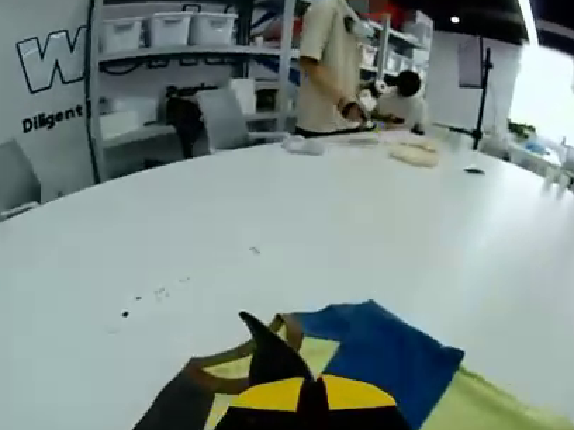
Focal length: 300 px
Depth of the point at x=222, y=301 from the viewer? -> roughly 0.368 m
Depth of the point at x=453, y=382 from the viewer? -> roughly 0.245 m
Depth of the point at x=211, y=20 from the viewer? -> roughly 1.688 m
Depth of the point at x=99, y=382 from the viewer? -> roughly 0.236 m
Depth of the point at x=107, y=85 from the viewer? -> roughly 1.903 m
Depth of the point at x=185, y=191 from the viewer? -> roughly 0.700 m
